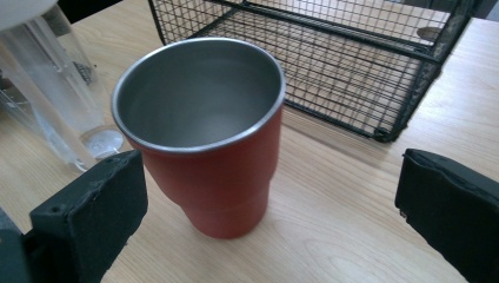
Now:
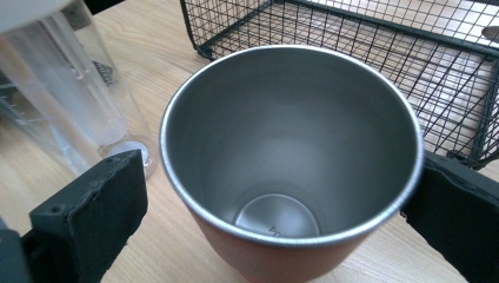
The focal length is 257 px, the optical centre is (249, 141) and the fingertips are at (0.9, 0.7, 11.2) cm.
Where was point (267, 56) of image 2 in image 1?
[195, 46]
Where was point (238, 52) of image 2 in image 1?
[172, 44]
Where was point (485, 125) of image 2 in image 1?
[406, 107]
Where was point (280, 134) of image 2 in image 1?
[216, 108]
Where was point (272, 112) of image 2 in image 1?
[208, 92]
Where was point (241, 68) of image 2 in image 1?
[175, 57]
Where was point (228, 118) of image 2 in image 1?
[172, 97]
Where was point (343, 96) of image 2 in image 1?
[254, 75]
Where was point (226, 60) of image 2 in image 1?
[165, 50]
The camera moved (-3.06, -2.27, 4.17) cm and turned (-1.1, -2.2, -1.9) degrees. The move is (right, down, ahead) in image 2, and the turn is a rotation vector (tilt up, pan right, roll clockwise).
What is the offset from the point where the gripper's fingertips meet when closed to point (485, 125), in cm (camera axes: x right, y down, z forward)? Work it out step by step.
Same point in image 1: (406, 107)
Lens distortion: small
With the camera's turn undone = (406, 107) rotated by (1.1, 2.2, 1.9) degrees = (421, 107)
Shift in x = 421 - 485 = -64 px
Pixels from centre = 421 - 249 = 172 px
Depth = (focal length * move right - pixels from centre * move ahead) / shift = (257 * (-3.06) - 172 * 4.17) / (-64) = (-786.42 - 717.24) / (-64) = -1503.66 / (-64) = 23.5 cm
Right of the camera ≈ 21.9 cm
Down from the camera ≈ -1.4 cm
From the fingertips = (right, down, depth) - fingertips = (21.9, -1.4, 23.5) - (0.9, 0.7, 11.2) = (21.0, -2.1, 12.3) cm
Between the fingers? no
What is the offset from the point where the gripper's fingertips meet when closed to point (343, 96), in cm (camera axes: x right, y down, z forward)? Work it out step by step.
Same point in image 1: (254, 75)
Lens distortion: small
With the camera's turn undone = (254, 75) rotated by (1.1, 2.2, 1.9) degrees = (266, 70)
Shift in x = 266 - 343 = -77 px
Pixels from centre = 266 - 249 = 17 px
Depth = (focal length * move right - pixels from centre * move ahead) / shift = (257 * (-3.06) - 17 * 4.17) / (-77) = (-786.42 - 70.89) / (-77) = -857.31 / (-77) = 11.1 cm
Right of the camera = (x - centre x) * depth / focal length = (343 - 249) * 11.1 / 257 = 4.1 cm
Down from the camera = (y - centre y) * depth / focal length = (96 - 141) * 11.1 / 257 = -1.9 cm
From the fingertips = (right, down, depth) - fingertips = (4.1, -1.9, 11.1) - (0.9, 0.7, 11.2) = (3.2, -2.6, -0.1) cm
Between the fingers? no
